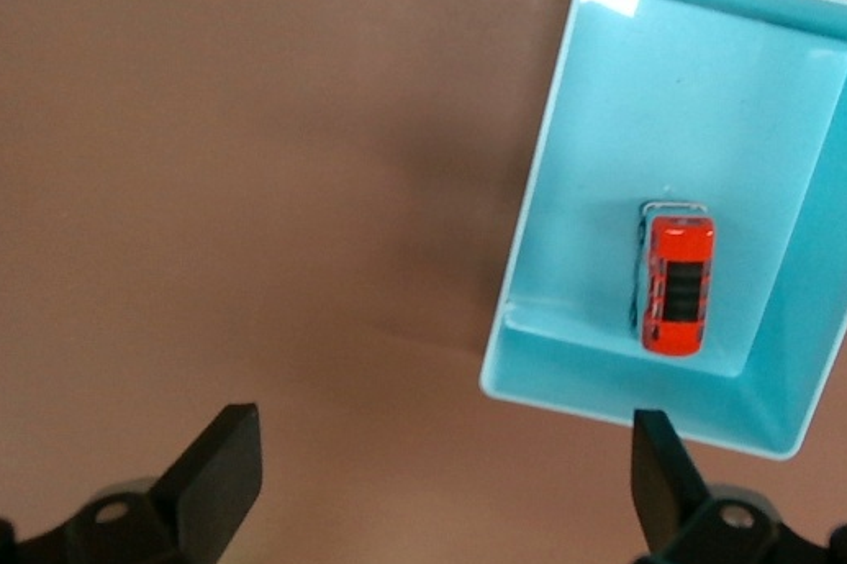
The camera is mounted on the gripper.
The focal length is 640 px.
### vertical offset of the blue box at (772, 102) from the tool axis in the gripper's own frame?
3.7in up

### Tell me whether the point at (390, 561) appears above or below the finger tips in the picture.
below

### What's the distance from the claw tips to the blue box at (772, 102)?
17.2in

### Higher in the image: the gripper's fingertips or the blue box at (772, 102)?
the blue box at (772, 102)

